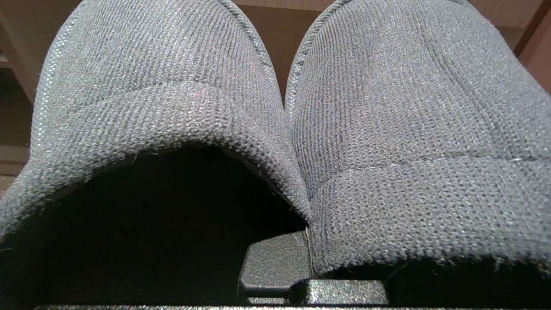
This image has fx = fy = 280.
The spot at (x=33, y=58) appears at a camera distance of 28.1 in.
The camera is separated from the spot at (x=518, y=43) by 23.0 in.
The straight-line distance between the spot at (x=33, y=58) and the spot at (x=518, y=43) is 45.4 in.
